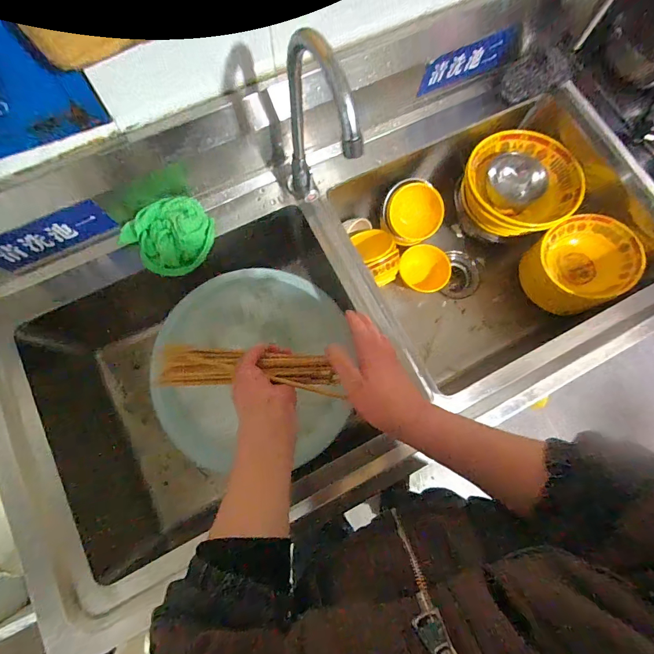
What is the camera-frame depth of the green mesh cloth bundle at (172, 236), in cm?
60.1
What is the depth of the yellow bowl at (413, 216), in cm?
77.4
